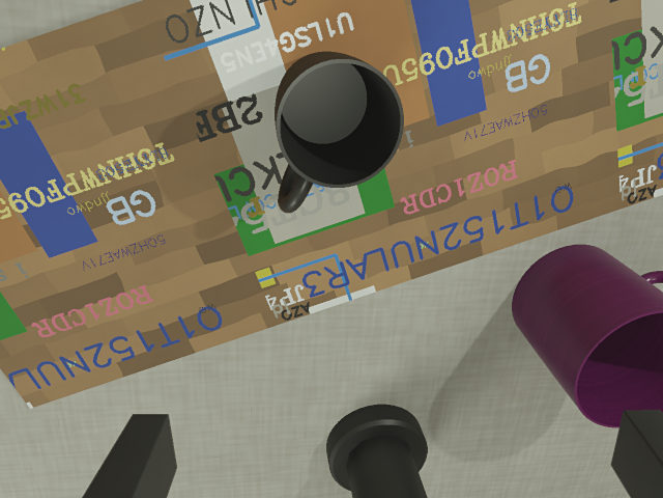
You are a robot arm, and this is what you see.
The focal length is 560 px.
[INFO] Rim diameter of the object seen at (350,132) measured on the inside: 6.7 centimeters
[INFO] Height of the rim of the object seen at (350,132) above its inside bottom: 7.0 centimeters
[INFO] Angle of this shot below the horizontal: 63 degrees
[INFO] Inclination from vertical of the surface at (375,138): 4 degrees
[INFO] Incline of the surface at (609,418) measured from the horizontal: 90 degrees
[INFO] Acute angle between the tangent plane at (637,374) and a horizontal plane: 89 degrees
